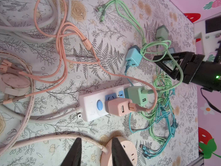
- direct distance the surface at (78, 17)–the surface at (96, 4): 2.6 inches
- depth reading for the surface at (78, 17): 9.4 inches
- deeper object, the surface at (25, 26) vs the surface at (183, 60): the surface at (183, 60)
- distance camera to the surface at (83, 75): 9.3 inches
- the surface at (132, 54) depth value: 12.1 inches
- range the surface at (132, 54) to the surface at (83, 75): 6.1 inches
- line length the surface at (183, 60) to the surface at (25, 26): 13.2 inches
